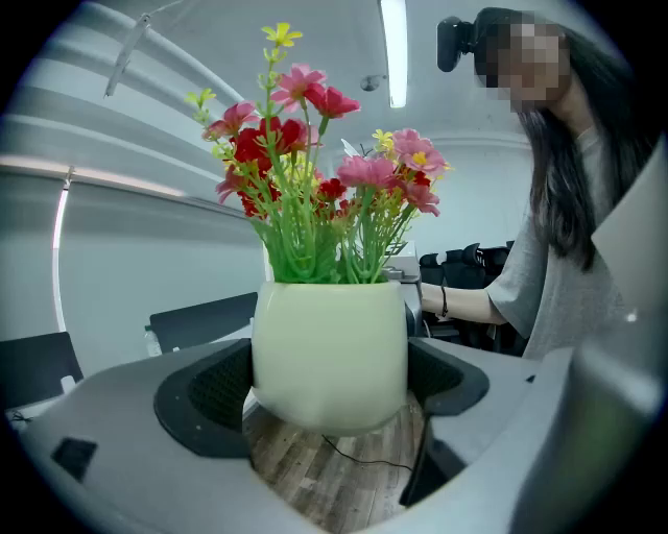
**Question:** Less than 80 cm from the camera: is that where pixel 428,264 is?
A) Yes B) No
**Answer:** B) No

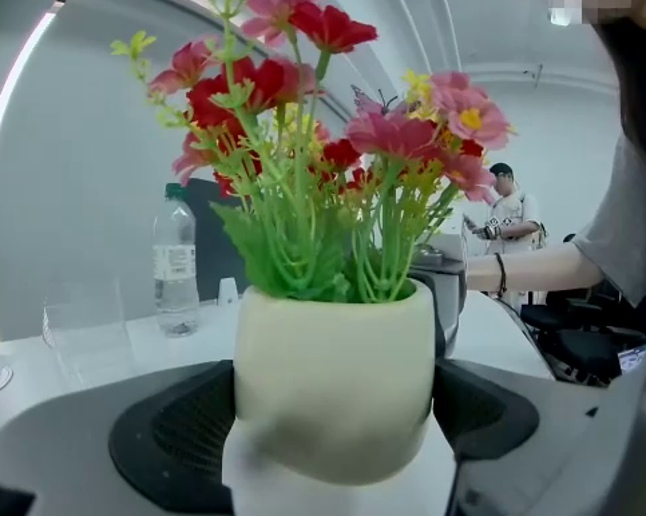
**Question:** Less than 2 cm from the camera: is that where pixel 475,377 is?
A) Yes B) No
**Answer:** B) No

